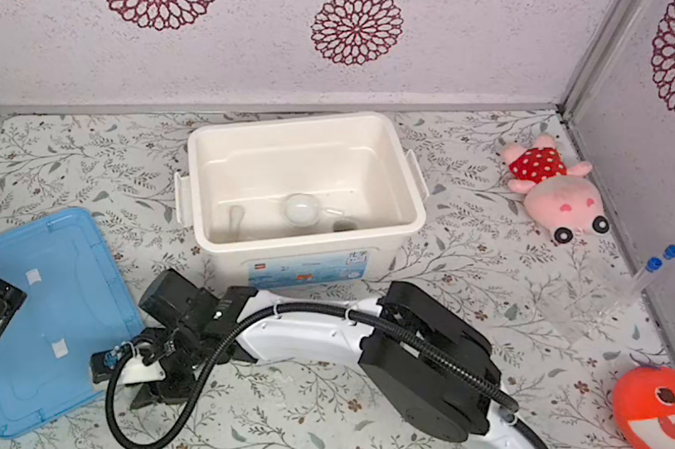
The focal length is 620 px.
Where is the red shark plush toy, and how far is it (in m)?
(662, 412), 0.774 m
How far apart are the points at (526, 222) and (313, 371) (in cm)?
46.4
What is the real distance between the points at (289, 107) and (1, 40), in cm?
56.8
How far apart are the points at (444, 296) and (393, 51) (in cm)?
48.0
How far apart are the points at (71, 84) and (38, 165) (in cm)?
18.6
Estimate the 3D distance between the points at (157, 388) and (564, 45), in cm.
96.6
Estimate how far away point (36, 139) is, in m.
1.191
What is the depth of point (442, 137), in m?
1.203
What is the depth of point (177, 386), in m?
0.805
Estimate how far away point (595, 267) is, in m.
1.005
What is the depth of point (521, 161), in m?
1.095
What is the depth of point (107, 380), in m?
0.738
